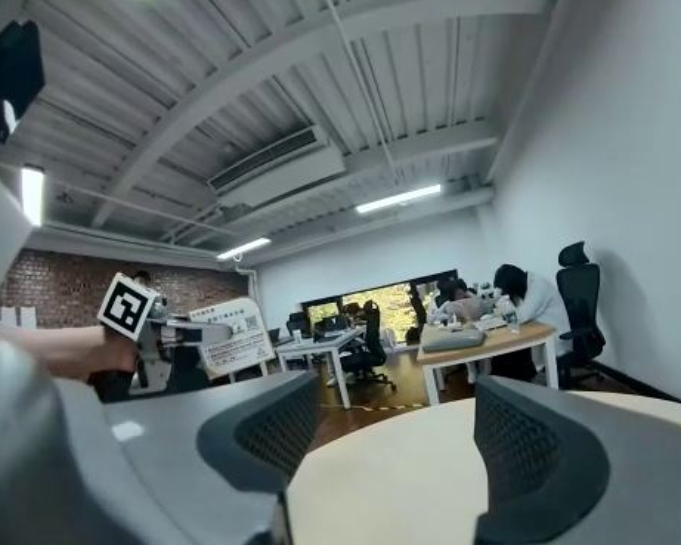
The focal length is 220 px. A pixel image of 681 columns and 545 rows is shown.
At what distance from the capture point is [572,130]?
2.814 feet

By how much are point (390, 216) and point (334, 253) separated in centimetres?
146.1

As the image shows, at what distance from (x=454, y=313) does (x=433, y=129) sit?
209.3 centimetres

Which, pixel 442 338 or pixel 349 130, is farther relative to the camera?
pixel 349 130

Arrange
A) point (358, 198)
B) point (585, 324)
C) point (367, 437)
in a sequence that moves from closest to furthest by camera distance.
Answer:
point (367, 437) < point (585, 324) < point (358, 198)

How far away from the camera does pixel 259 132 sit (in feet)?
6.73

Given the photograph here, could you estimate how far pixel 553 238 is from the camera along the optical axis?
1.50 meters

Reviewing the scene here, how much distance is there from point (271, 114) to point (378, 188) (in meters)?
2.10

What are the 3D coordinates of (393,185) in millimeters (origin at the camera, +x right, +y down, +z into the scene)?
(831, -1441, 3453)

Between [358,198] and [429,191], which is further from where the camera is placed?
[358,198]

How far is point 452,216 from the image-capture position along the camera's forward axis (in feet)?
11.93

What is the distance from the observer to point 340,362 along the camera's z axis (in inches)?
96.03

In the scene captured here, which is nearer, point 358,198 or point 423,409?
point 423,409

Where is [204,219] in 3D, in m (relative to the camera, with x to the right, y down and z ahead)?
(-1.996, -0.745, 3.129)

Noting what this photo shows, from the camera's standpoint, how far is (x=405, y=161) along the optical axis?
2.36 m

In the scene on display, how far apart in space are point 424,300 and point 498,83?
3.46m

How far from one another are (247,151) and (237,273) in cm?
345.5

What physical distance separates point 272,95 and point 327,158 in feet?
2.57

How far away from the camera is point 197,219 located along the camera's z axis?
307.8 cm

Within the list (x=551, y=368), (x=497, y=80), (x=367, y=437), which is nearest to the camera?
(x=367, y=437)

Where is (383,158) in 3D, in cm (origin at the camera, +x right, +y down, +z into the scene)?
(45.5, -133.3, 241.0)

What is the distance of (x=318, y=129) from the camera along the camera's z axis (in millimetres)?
1880

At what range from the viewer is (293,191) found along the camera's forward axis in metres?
2.84
